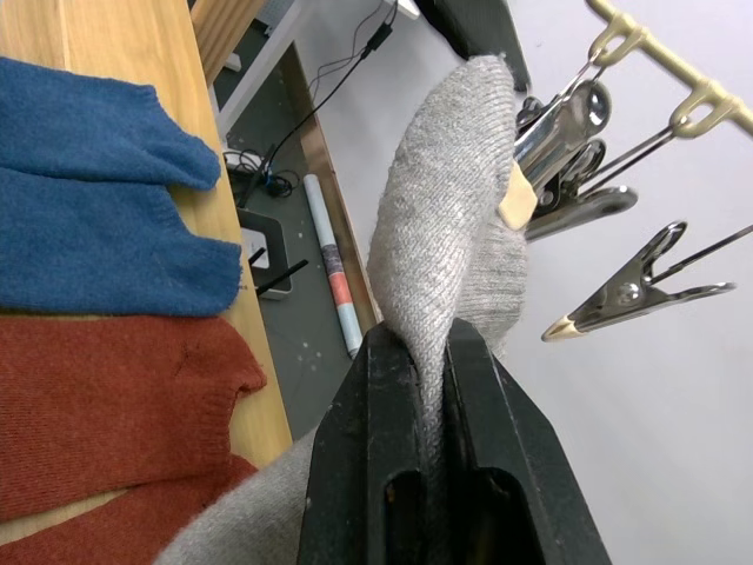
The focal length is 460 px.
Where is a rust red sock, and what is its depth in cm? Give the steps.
Position in the image: (115, 403)
Endpoints: (132, 317), (132, 485)
Apparent size = 485 - 317 = 168 px
True size ≈ 8.7 cm
Depth = focal length · true size / apparent size = 460 · 8.7 / 168 = 23.8 cm
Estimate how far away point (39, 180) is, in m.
0.242
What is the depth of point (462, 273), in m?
0.084
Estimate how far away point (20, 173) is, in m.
0.236
